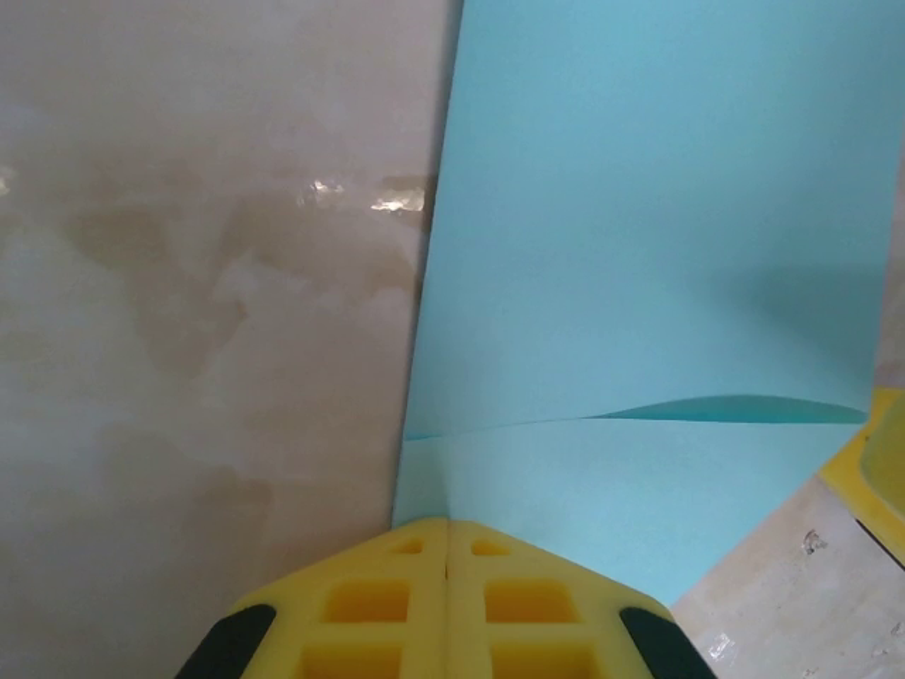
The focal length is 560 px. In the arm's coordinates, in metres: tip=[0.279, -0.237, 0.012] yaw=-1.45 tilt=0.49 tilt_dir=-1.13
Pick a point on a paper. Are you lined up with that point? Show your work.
Paper: pixel (637, 283)
Going straight down, the gripper lands at: (445, 544)
Offset right in the image ≈ 0.035 m
Offset up in the image ≈ 0.042 m
Image right, in the arm's axes = (cos(yaw), sin(yaw)) = (cos(-1.45), sin(-1.45)) = (0.121, -0.993)
Image up, in the arm's axes = (-sin(yaw), cos(yaw)) = (0.993, 0.121)
Move = offset right · image right + offset up · image up = 0.035 · (0.121, -0.993) + 0.042 · (0.993, 0.121) = (0.046, -0.030) m
Goal = tip + move = (0.279, -0.237) + (0.046, -0.030) = (0.325, -0.267) m
Length of the move = √(0.046² + (-0.030)²) = 0.055 m
Lined up (within 0.02 m)? 0.055 ≥ 0.02, so no
